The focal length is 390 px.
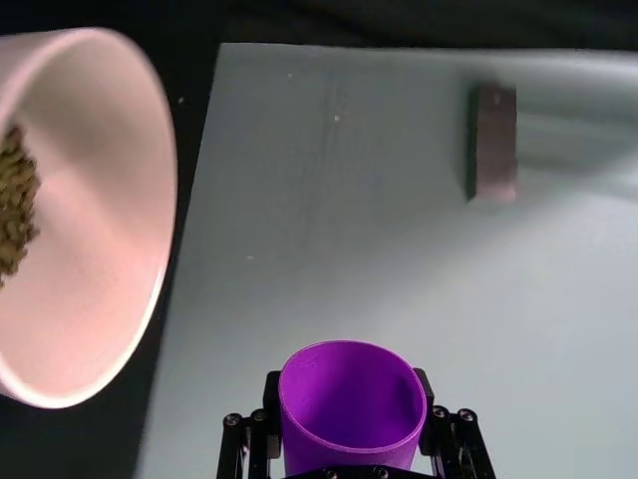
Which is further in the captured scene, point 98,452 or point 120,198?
point 98,452

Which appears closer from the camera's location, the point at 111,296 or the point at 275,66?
the point at 111,296

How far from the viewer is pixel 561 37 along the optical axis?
0.801 metres

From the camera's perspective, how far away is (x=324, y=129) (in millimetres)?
825

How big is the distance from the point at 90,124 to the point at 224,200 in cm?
61.3

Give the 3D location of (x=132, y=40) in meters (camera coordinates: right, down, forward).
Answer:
(-0.145, -0.156, 0.304)

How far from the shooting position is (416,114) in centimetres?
84.5

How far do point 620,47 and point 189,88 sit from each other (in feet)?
2.962

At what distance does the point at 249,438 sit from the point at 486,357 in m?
0.729

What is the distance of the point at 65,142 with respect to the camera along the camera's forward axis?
18.3 cm

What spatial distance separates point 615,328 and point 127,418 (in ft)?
2.850

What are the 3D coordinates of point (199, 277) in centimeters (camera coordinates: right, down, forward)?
(-22.7, 7.2, 75.1)

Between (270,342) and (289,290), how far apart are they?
4.04 inches

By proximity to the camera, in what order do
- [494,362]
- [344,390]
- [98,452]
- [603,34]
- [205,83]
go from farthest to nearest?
[603,34]
[494,362]
[205,83]
[98,452]
[344,390]

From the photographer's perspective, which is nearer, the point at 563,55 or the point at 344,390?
the point at 344,390

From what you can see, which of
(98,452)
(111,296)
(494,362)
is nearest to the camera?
(111,296)

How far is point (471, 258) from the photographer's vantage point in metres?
0.788

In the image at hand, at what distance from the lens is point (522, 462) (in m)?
0.715

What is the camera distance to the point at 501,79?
0.873 meters

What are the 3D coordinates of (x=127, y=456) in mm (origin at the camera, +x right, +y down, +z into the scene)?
(-191, 216, 388)

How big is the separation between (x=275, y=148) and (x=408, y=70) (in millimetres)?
347

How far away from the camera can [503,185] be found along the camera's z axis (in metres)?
0.787

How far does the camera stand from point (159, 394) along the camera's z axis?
2.321 ft
